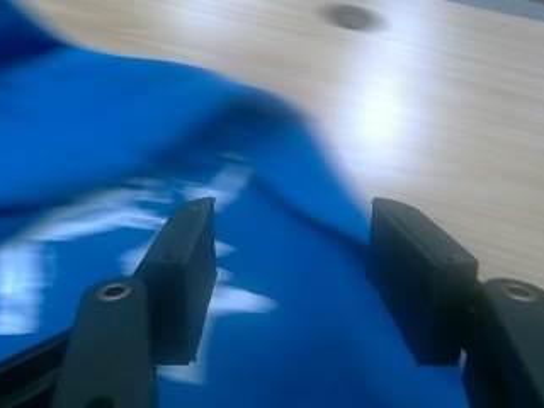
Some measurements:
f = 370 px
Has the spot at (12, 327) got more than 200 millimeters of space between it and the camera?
nope

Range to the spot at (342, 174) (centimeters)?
20.0 centimeters

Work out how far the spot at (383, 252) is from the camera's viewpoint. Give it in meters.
0.089 meters

